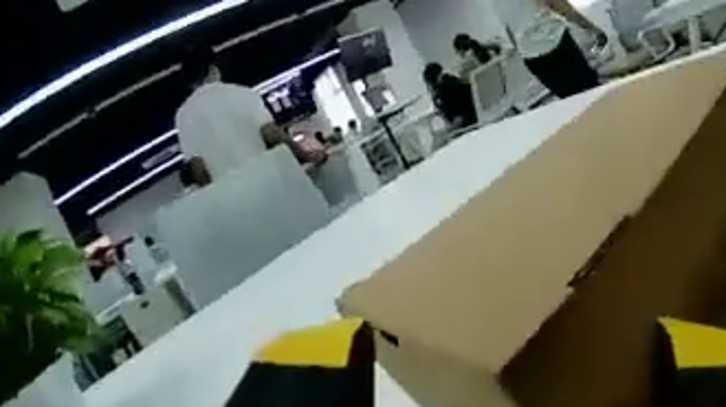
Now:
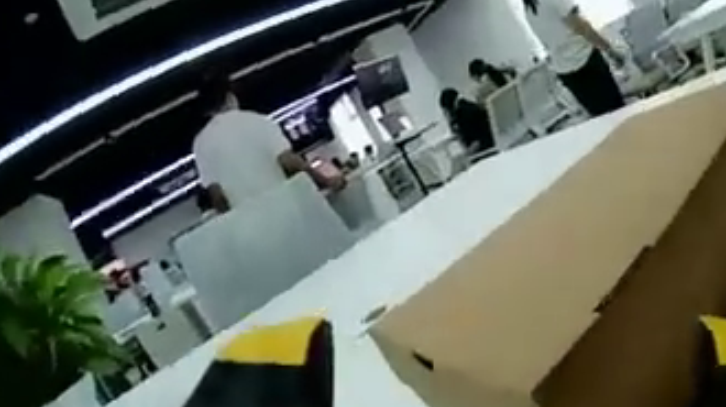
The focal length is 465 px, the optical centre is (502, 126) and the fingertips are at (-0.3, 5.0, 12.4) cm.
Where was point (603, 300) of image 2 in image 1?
[578, 273]
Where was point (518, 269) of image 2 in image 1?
[488, 240]
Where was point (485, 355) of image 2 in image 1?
[453, 332]
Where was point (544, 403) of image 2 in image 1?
[513, 385]
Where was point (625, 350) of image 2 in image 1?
[603, 329]
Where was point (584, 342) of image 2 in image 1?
[556, 319]
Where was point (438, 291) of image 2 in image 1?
[409, 263]
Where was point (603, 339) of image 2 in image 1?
[578, 317]
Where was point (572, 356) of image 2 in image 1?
[543, 334]
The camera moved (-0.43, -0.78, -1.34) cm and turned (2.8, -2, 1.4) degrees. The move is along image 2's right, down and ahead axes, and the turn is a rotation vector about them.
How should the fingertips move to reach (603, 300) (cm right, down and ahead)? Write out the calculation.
Match in image 1: (578, 273)
Lens distortion: small
With the camera's turn undone = (578, 273) rotated by (-2.8, 2, -1.4) degrees = (600, 297)
Shift in x = 600 − 603 = -3 px, too small to triangulate
Estimated depth ≈ 16.4 cm
Right of the camera ≈ 3.8 cm
Down from the camera ≈ 6.6 cm
From the fingertips = (right, down, depth) − fingertips = (3.8, 6.6, 16.4) − (-0.3, 5.0, 12.4) = (4.1, 1.6, 4.0) cm
Between the fingers? no
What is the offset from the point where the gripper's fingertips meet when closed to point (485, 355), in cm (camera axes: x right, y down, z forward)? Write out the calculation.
Match in image 1: (453, 332)
Lens distortion: too large to triangulate
Estimated depth ≈ 17.0 cm
Right of the camera ≈ -0.7 cm
Down from the camera ≈ 9.2 cm
From the fingertips = (right, down, depth) − fingertips = (-0.7, 9.2, 17.0) − (-0.3, 5.0, 12.4) = (-0.4, 4.2, 4.6) cm
Between the fingers? no
